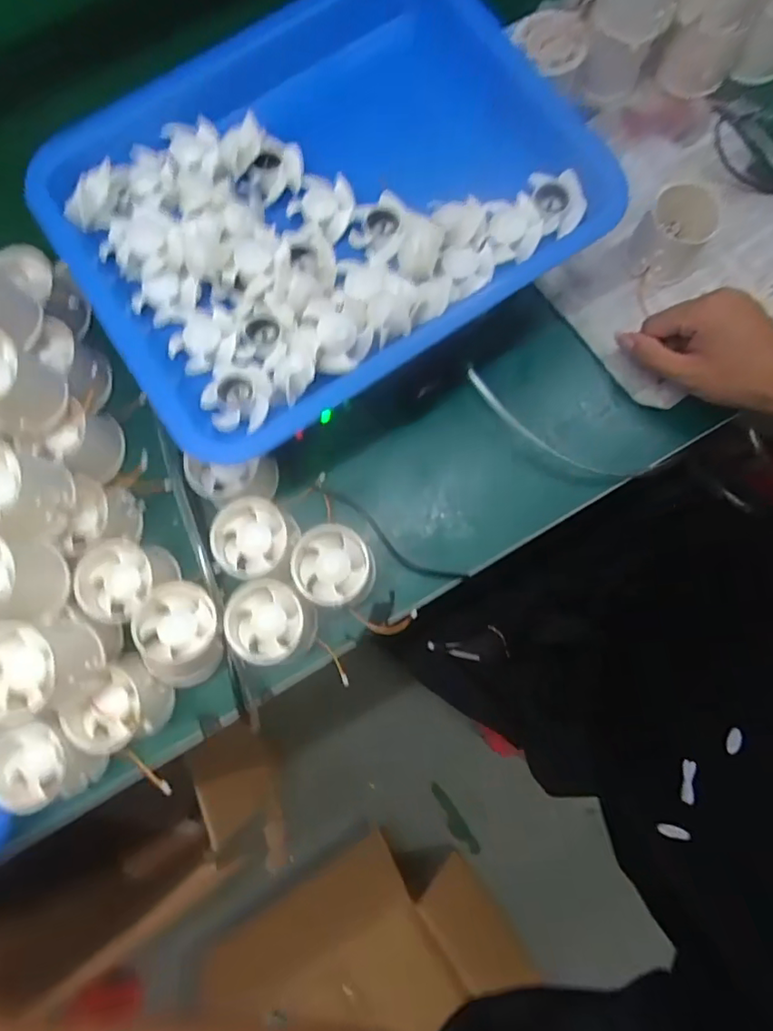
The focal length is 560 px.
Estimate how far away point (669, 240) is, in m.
0.407
